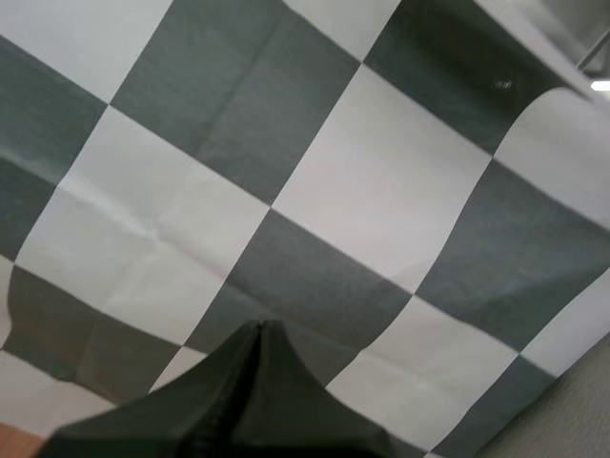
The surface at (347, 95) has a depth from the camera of 324 millimetres.
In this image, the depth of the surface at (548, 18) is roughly 325 millimetres.
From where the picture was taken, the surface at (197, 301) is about 335 millimetres away.
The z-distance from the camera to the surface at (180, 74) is 302 millimetres.
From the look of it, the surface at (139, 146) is 307 millimetres from the camera.
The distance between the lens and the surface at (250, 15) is 305 millimetres.
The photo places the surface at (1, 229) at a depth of 306 millimetres.
